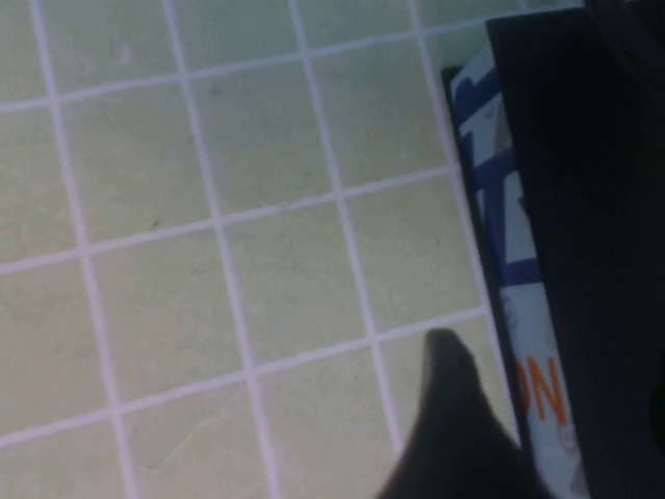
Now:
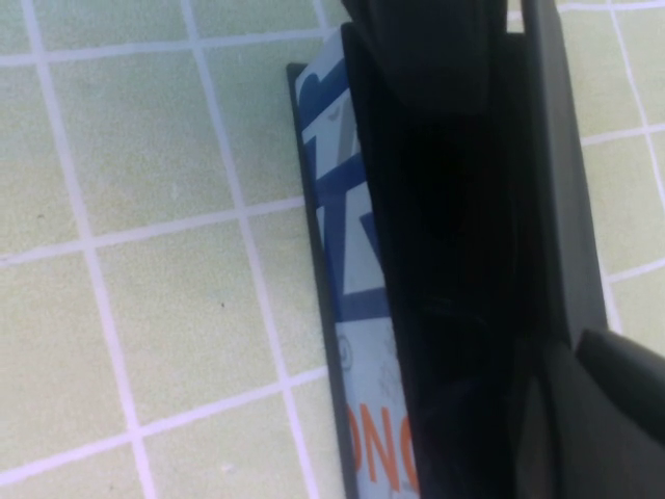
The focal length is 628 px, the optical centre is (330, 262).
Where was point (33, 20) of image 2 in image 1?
[295, 24]
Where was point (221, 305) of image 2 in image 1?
[436, 243]
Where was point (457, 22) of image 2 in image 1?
out of view
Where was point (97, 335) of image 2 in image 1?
[345, 263]
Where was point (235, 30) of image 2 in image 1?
[444, 17]
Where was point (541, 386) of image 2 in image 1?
on the gripper
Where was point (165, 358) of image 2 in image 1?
[395, 283]
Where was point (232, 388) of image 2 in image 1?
[445, 309]
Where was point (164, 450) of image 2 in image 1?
[396, 353]
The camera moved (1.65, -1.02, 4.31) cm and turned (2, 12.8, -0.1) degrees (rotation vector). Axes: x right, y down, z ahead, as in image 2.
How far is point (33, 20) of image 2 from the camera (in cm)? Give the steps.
Same point in image 1: (295, 24)
Lens distortion: small
Corrected for the turn = (295, 24) rotated by (-2, -12.8, 0.1) degrees = (152, 40)
Parallax in x = 152 - 33 = 119 px
Pixels from centre = 152 - 330 = -178 px
Depth = (focal length · move right - pixels from centre · move ahead) / parallax = (628 · 1.65 - (-178) · 4.31) / 119 = (1036.2 - (-767.18)) / 119 = 1803.38 / 119 = 15.2 cm
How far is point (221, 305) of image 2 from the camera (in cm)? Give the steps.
Same point in image 1: (436, 243)
Lens distortion: small
Corrected for the turn = (436, 243) rotated by (-2, -12.8, 0.1) degrees = (295, 265)
Parallax in x = 295 - 221 = 74 px
Pixels from centre = 295 - 330 = -35 px
Depth = (focal length · move right - pixels from centre · move ahead) / parallax = (628 · 1.65 - (-35) · 4.31) / 74 = (1036.2 - (-150.85)) / 74 = 1187.05 / 74 = 16.0 cm
